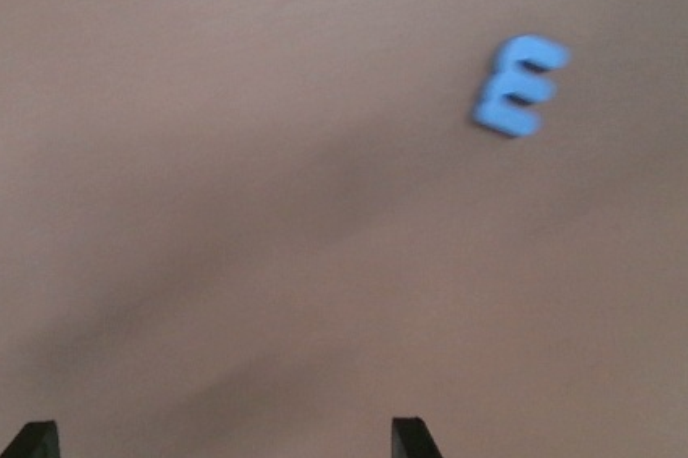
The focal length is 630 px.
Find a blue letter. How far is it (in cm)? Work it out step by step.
Location: (512, 80)
Endpoints: (501, 131), (541, 37)
Size in the image = √((541 − 501)² + (131 − 37)²) = 102 px
True size ≈ 3.9 cm
Depth = focal length × true size ÷ size in the image = 630 × 3.9 ÷ 102 = 24.1 cm
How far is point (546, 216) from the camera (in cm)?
26.5
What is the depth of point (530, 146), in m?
0.258
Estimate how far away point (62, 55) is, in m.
0.240
